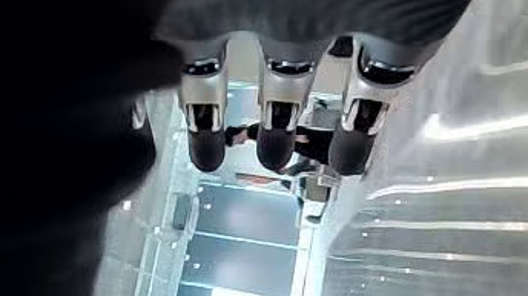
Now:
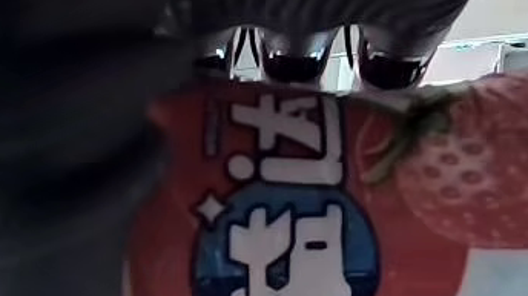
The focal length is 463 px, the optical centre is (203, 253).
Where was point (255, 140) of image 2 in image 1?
moved
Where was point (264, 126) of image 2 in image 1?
moved
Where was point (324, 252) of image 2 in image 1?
moved
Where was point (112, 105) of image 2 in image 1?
on the gripper
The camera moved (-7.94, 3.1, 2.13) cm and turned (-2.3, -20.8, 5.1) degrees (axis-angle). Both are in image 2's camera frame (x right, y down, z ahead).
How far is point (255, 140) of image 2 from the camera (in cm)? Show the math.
Same point in image 1: it moved, so can't triangulate
Depth by eye ≈ 8.0 cm
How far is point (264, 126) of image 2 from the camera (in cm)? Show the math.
Same point in image 1: it moved, so can't triangulate
Depth by eye ≈ 8.1 cm
